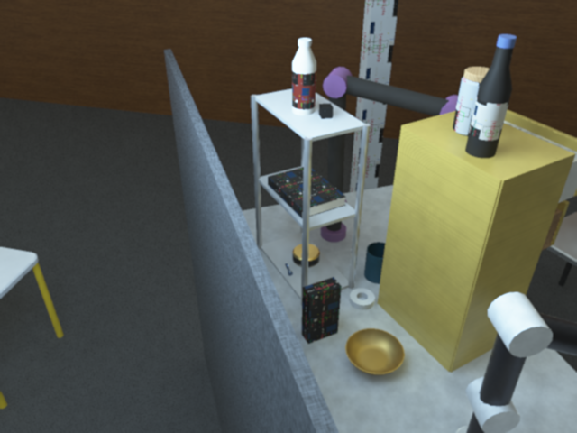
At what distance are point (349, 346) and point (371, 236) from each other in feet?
1.708

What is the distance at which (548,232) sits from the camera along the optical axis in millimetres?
1186

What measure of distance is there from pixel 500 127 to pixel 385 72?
1.735 metres

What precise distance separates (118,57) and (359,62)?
1.997m

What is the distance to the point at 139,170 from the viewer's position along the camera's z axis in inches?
142.13

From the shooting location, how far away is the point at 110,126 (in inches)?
166.51

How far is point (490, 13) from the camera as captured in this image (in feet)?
11.162

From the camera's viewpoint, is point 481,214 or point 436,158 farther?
point 436,158

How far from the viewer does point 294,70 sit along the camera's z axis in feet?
4.014

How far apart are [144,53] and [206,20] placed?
63.2 cm

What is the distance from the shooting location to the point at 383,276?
1.390 m

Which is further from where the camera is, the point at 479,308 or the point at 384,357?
the point at 384,357

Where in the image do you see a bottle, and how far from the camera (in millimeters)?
(304,79), 1222 millimeters

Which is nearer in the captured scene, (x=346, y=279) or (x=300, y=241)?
(x=346, y=279)

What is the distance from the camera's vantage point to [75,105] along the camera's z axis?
459.8cm

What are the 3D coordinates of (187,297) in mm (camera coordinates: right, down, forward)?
(-506, 402, 2545)

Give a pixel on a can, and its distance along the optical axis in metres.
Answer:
(312, 255), 1.567 metres

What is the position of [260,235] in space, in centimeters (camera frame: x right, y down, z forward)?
(-9.1, 6.2, 163.5)

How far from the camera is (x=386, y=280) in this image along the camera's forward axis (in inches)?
54.48
